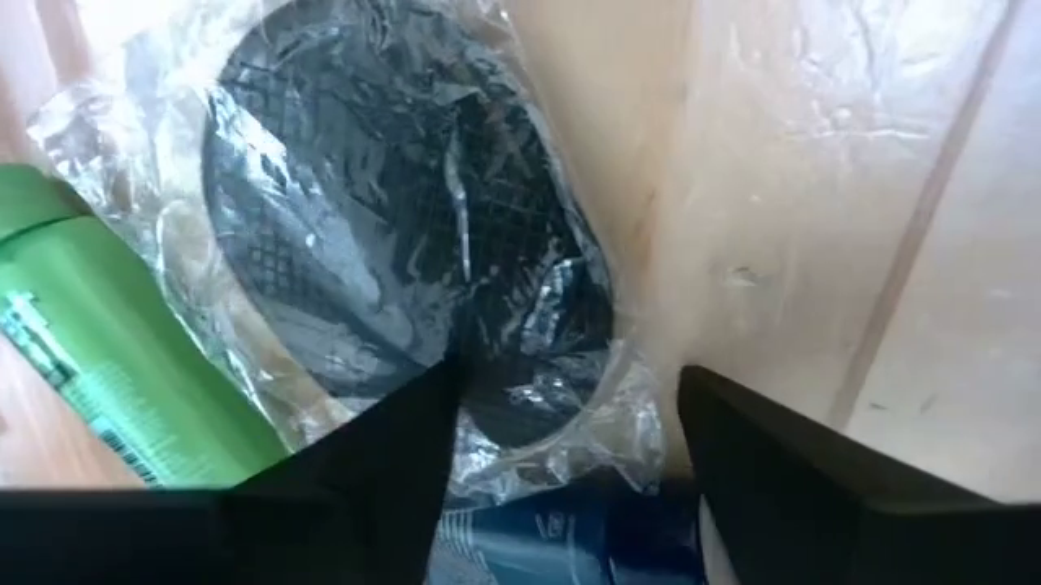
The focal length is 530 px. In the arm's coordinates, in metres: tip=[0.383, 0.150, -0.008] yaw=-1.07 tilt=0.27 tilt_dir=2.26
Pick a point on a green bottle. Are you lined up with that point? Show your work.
Green bottle: at (88, 322)
Spot straight below the gripper: (574, 388)
Offset right in the picture ~ -0.103 m
Offset up in the picture ~ 0.010 m
Picture right, in the arm's axes = (cos(yaw), sin(yaw)) = (cos(-1.07), sin(-1.07)) = (0.480, -0.877)
Picture up, in the arm's axes = (-sin(yaw), cos(yaw)) = (0.877, 0.480)
Move = offset right * picture right + offset up * picture up = -0.103 * (0.480, -0.877) + 0.010 * (0.877, 0.480) = (-0.041, 0.095) m
Target = tip + move = (0.383, 0.150) + (-0.041, 0.095) = (0.342, 0.245) m
Distance to move = sqrt((-0.041)**2 + 0.095**2) = 0.103 m
Lined up (within 0.02 m)? 0.103 >= 0.02, so no
